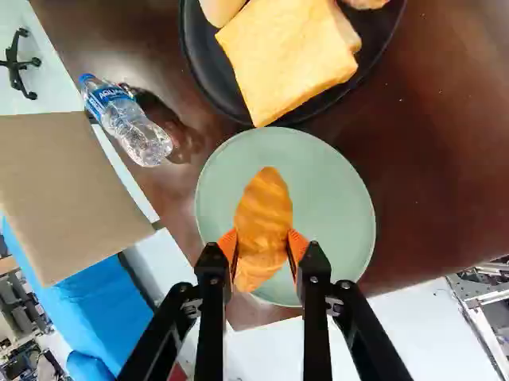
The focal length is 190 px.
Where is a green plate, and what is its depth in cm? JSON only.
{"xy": [334, 190], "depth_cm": 23.0}
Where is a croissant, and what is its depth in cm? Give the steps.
Position in the image: (262, 215)
Edge pixels: (262, 168), (262, 282)
Apparent size = 282 - 168 = 114 px
Physical size ~ 10.9 cm
Distance from the camera = focal length * physical size / apparent size = 190 * 10.9 / 114 = 18.2 cm
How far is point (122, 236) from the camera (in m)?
0.555
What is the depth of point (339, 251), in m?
0.244
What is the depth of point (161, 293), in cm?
174.0
